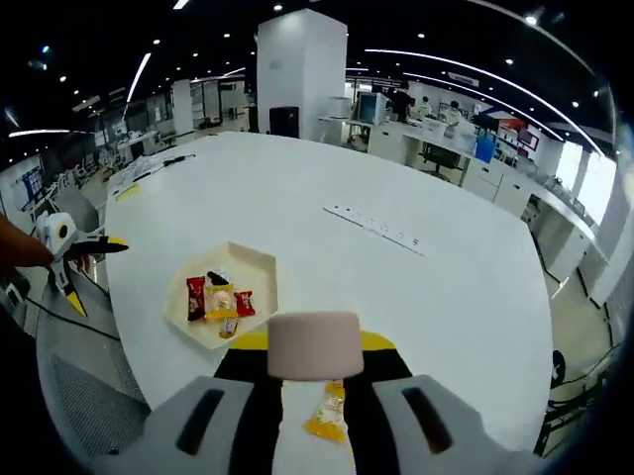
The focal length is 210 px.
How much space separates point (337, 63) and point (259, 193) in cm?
329.9

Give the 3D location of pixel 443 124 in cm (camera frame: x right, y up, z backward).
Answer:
(133.5, 120.4, -161.4)

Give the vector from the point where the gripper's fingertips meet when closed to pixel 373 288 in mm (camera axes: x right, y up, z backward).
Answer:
(96, -32, -233)

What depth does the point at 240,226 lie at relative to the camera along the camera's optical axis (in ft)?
1.622

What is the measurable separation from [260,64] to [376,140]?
237.3cm

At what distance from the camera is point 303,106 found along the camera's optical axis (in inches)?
98.29

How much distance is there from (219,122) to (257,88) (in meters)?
3.379

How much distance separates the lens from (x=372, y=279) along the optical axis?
377 mm

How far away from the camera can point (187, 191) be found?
0.657m

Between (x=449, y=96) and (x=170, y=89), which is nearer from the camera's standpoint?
(x=170, y=89)

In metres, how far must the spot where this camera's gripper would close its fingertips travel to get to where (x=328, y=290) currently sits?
0.231

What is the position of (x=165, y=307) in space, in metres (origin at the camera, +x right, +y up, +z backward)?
(-0.251, -0.114, -0.276)

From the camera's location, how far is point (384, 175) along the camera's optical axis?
0.791m

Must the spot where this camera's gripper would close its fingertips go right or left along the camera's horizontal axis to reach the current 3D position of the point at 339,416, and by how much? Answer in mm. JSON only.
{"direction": "right", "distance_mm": 20}

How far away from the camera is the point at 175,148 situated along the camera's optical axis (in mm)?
1312

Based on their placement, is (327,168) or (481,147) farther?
(481,147)

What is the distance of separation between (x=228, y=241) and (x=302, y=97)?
9.311 feet

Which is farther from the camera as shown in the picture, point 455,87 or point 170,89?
point 455,87

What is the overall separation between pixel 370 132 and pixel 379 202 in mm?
1957

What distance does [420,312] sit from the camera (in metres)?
0.316

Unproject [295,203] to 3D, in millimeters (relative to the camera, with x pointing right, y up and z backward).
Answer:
(-53, 105, -586)

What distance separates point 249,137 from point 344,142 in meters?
2.395

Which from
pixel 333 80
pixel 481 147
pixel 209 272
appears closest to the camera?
pixel 209 272

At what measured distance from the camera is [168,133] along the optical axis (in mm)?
4351

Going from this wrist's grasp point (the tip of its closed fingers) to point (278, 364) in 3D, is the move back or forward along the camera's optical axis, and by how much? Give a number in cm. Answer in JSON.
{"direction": "back", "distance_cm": 7.3}

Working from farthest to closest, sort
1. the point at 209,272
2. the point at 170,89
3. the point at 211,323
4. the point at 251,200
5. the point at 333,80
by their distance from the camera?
the point at 170,89
the point at 333,80
the point at 251,200
the point at 209,272
the point at 211,323

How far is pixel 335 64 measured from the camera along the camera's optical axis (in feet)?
8.016
